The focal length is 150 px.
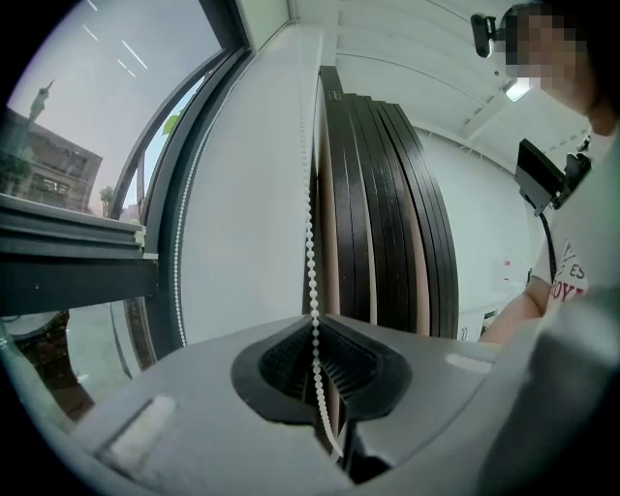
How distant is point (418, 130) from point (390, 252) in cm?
201.3

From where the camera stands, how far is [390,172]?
38.6cm

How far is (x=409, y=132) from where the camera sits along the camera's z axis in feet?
1.314

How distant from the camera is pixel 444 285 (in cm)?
35.3

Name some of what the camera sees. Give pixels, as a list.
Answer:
- bead chain (311,242)

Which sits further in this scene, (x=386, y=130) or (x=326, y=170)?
(x=386, y=130)

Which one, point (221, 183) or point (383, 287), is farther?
point (383, 287)

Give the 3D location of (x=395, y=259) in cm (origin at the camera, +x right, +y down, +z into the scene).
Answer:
(23.3, 3.6, 36.9)

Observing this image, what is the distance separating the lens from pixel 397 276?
0.365 m

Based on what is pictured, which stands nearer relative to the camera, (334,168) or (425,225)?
(334,168)

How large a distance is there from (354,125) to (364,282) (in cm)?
50.5

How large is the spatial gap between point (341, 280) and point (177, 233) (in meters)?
0.343

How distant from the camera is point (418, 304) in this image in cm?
36.1

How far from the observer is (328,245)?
292 millimetres

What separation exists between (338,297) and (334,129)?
1.242ft

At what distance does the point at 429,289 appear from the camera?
35.9cm

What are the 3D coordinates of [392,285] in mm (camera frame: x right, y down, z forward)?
(224, 108, 364)

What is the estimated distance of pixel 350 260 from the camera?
0.887 ft
